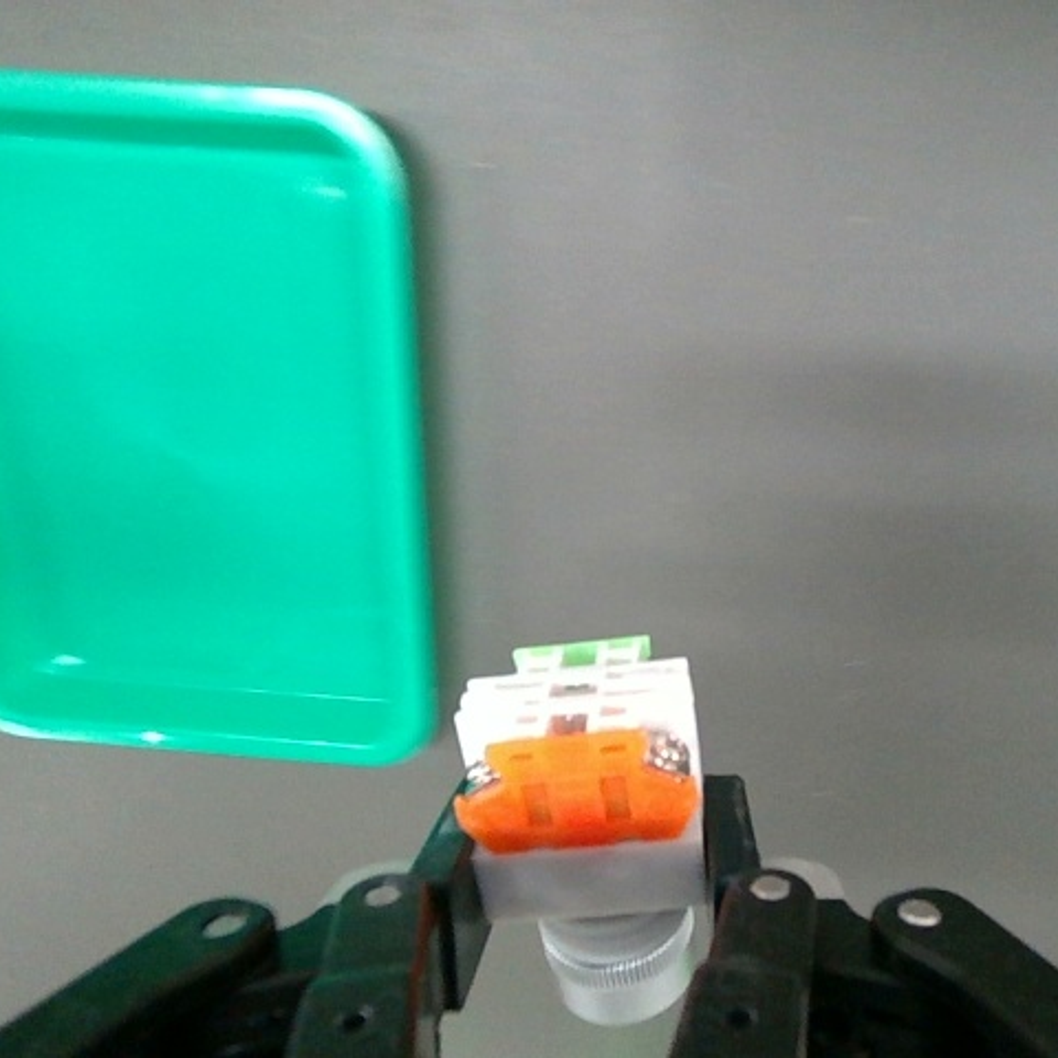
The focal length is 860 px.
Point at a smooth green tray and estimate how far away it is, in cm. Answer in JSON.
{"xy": [188, 501], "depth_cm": 44.3}
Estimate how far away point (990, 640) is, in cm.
44.4
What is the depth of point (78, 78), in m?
0.37
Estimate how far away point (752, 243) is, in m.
0.38
